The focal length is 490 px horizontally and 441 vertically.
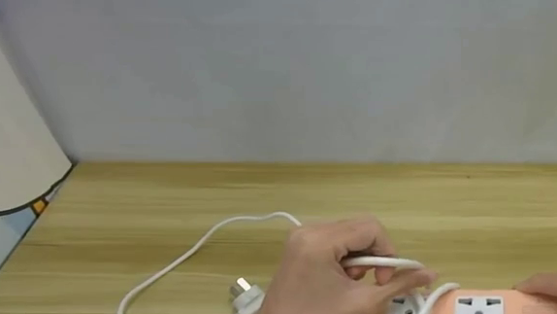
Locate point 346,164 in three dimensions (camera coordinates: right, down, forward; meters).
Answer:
(0.106, 0.013, 0.772)

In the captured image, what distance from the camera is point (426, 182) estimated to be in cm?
70.8

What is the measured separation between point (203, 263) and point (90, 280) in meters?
0.143

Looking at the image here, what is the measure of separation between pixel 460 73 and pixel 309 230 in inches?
17.57

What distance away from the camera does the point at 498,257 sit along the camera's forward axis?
575 millimetres

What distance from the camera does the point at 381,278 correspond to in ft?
1.038

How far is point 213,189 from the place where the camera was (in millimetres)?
761

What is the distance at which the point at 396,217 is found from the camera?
25.82 inches

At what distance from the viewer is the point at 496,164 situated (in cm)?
71.6

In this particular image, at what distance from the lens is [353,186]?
72.5cm

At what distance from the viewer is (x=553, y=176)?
67.8 cm

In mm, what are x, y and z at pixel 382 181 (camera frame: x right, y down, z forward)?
(154, 41, 725)

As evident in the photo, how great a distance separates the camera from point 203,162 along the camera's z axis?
32.15 inches

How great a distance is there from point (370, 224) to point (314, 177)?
442 mm

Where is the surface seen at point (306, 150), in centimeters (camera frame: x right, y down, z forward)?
(4.4, -1.1, 77.4)
